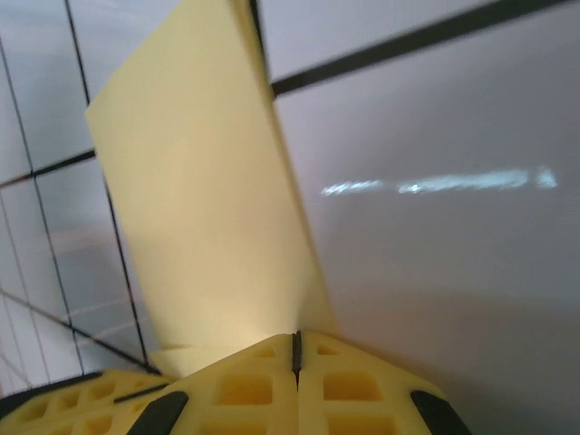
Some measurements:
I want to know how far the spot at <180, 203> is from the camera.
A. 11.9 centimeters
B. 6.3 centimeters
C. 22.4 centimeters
A. 11.9 centimeters
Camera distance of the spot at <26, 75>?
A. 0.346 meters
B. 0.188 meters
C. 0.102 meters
B. 0.188 meters
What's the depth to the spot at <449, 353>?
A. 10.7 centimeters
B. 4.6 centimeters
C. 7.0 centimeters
C. 7.0 centimeters
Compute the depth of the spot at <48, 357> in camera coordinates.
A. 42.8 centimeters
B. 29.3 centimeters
B. 29.3 centimeters
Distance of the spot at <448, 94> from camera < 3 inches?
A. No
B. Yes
B. Yes
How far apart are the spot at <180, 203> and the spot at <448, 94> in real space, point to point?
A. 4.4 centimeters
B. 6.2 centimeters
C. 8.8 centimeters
C. 8.8 centimeters
